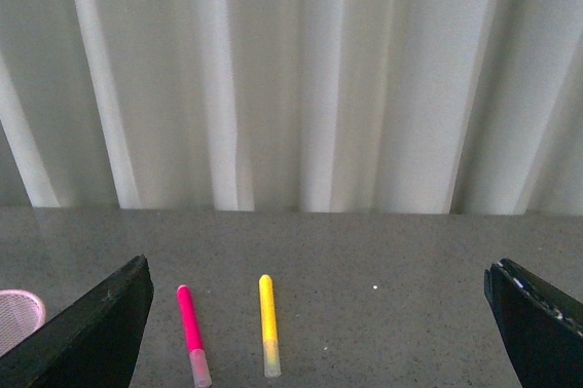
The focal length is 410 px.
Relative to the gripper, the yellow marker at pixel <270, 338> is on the left.
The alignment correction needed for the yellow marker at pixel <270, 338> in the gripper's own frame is 1.7 cm left and 28.6 cm down.
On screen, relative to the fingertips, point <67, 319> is lower.
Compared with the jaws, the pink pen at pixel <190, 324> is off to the left.
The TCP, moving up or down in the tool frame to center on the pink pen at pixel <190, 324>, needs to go 28.3 cm down.
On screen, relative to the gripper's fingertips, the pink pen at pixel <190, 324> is lower.
